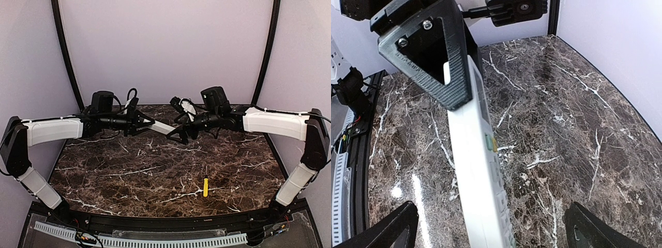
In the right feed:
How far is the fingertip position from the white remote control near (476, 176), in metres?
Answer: 0.03
